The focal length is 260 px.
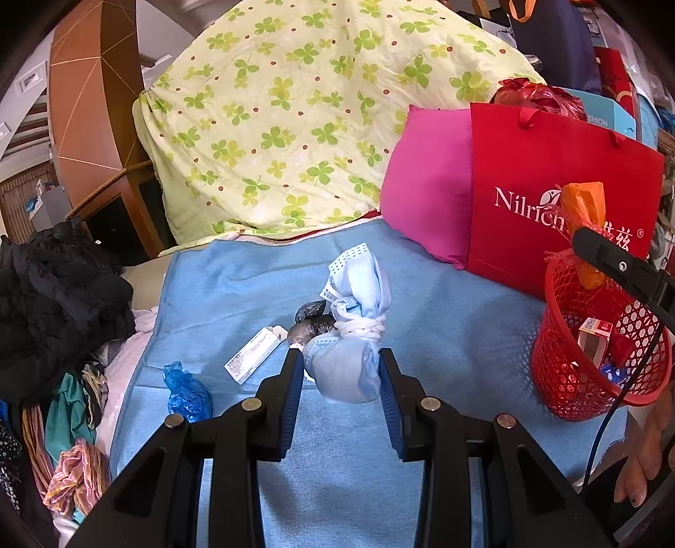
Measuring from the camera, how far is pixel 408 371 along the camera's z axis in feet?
1.08

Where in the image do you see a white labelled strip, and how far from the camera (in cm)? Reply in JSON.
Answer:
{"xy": [252, 355], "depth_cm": 40.2}

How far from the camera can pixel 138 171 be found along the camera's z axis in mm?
718

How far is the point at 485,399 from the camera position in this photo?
0.874ft

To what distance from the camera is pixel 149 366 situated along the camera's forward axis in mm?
442

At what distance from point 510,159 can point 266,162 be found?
841 millimetres

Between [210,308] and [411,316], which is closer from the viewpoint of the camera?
[411,316]

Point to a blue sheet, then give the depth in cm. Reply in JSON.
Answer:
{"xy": [443, 321], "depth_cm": 39.0}

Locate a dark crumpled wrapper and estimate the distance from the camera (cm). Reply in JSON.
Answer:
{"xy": [310, 323], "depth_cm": 38.2}

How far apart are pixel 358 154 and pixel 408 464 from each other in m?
0.96

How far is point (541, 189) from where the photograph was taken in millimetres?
257

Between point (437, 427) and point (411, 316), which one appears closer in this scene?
point (437, 427)

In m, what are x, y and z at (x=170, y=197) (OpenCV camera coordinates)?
(-0.704, -0.393, 0.881)

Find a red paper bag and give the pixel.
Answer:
[549,186]

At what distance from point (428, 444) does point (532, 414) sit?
0.965 ft

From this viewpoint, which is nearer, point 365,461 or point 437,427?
point 437,427

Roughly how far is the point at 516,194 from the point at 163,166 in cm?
115.9

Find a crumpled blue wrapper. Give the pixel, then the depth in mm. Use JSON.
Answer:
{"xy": [186, 392], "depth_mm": 298}

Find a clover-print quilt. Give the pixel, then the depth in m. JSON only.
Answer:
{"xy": [304, 122], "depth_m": 0.834}

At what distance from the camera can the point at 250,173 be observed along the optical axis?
86.6 centimetres

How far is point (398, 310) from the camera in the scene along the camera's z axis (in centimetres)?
43.2

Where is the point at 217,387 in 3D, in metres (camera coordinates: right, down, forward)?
(-0.197, 0.162, 0.375)

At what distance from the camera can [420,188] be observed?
50.0cm
